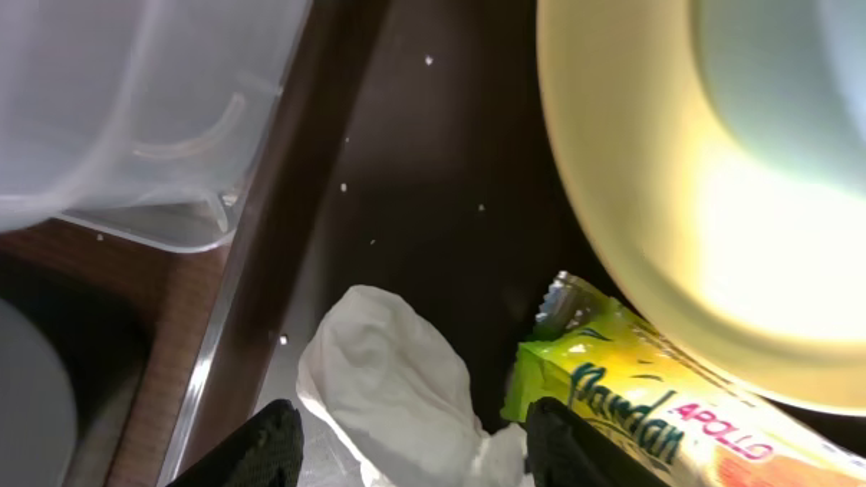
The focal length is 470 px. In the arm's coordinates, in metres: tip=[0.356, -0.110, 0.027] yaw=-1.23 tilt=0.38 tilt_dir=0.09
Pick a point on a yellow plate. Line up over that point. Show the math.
Yellow plate: at (724, 239)
Going straight down, the gripper lands at: (404, 418)
Gap right in the picture ~ 0.091 m
Gap up in the picture ~ 0.037 m
Picture right, in the arm's axes = (cos(yaw), sin(yaw)) = (cos(-1.23), sin(-1.23)) = (0.334, -0.942)
Picture up, in the arm's axes = (-sin(yaw), cos(yaw)) = (0.942, 0.334)
Move = gap right * picture right + gap up * picture up = 0.091 * (0.334, -0.942) + 0.037 * (0.942, 0.334) = (0.065, -0.073) m
Target = tip + move = (0.356, -0.110) + (0.065, -0.073) = (0.421, -0.183) m
Distance to move = sqrt(0.065**2 + (-0.073)**2) = 0.098 m
Lined up to begin with (within 0.02 m)? 0.098 >= 0.02, so no
